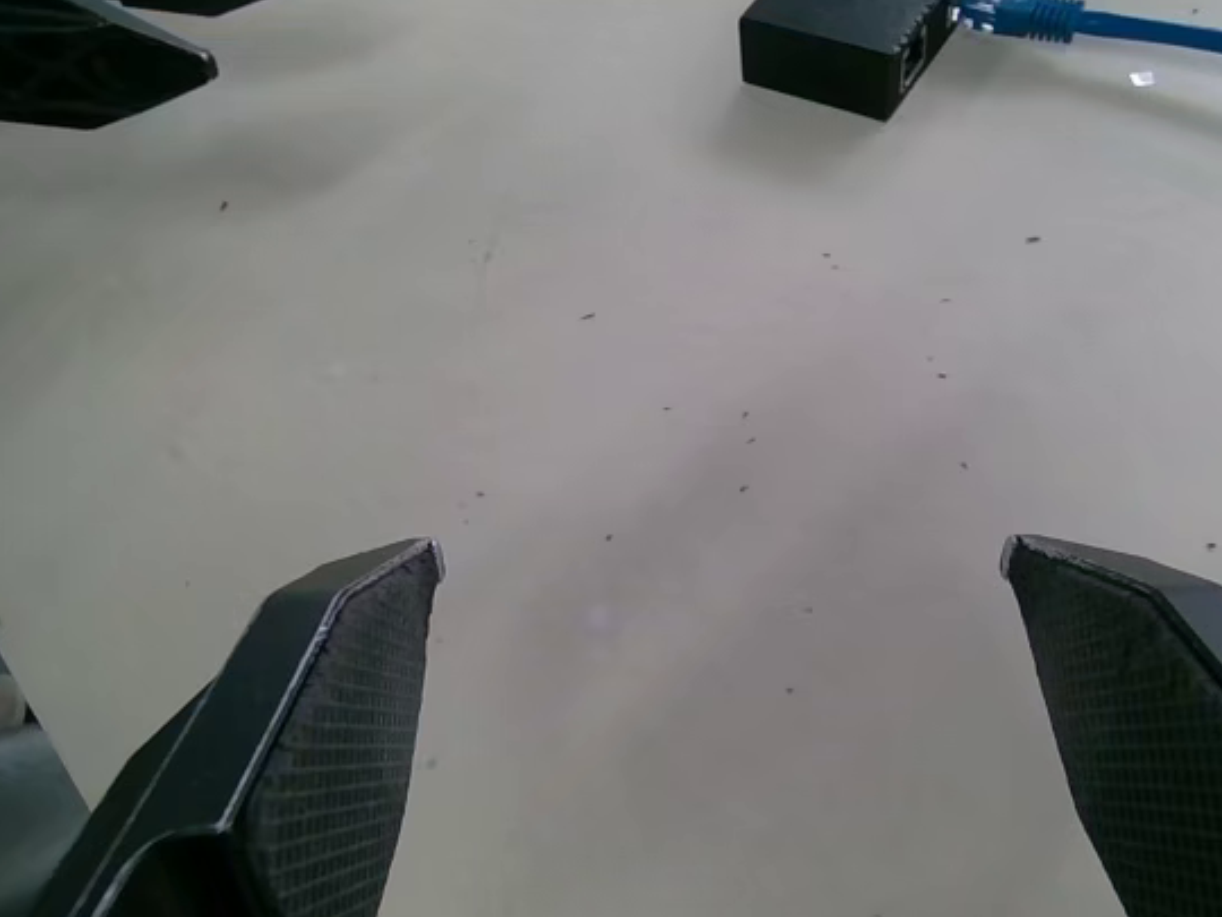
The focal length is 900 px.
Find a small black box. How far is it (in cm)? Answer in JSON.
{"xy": [836, 39], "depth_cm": 20.7}
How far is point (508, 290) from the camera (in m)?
0.205
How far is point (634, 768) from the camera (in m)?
0.137
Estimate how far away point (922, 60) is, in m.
0.214
